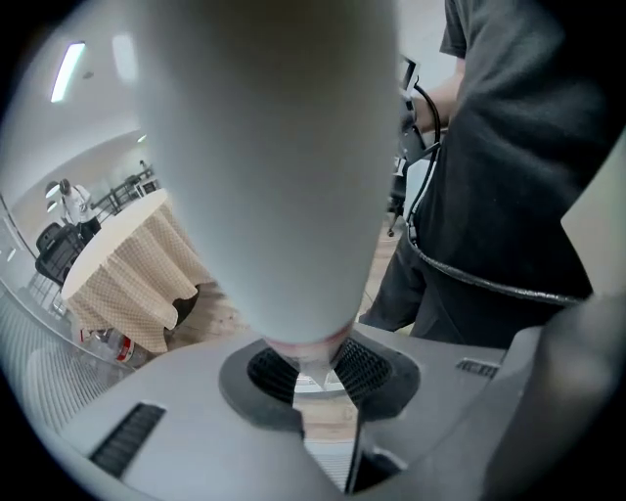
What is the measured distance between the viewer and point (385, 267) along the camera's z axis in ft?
3.646

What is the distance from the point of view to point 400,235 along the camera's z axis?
137.3 centimetres

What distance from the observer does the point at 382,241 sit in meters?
1.323

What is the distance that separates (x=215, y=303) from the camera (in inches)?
37.04

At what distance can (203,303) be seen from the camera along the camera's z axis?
935 millimetres

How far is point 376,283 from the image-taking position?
1.020 m

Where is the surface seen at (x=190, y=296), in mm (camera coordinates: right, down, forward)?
(-696, 266, 669)

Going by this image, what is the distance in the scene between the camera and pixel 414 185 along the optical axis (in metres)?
0.802

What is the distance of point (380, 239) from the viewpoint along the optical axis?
1342 mm

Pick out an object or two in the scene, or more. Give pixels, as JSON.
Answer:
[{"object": "thick pale grey handle", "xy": [273, 167]}]

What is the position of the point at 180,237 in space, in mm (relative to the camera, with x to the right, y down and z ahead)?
(-747, -70, 661)
